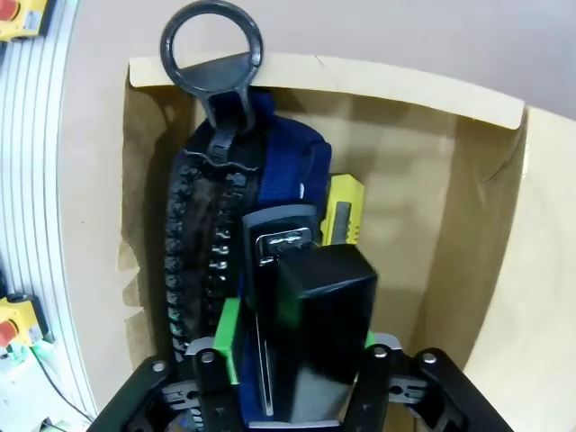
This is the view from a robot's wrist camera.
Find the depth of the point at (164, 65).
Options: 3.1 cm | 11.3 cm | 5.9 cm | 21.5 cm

11.3 cm

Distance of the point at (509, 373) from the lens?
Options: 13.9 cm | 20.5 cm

13.9 cm

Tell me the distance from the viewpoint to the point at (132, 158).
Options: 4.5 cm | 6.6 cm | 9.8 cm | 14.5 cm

14.5 cm

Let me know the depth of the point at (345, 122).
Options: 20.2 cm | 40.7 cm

20.2 cm

